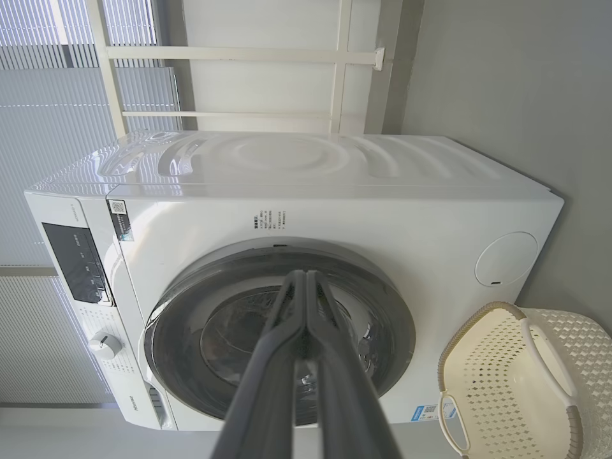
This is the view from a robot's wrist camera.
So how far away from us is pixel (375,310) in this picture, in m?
0.504 m from the camera.
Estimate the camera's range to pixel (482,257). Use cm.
I'd say 51.6 cm.
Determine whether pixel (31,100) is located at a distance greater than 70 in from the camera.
no
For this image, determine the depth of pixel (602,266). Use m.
About 0.442 m from the camera.
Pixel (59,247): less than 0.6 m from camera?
yes
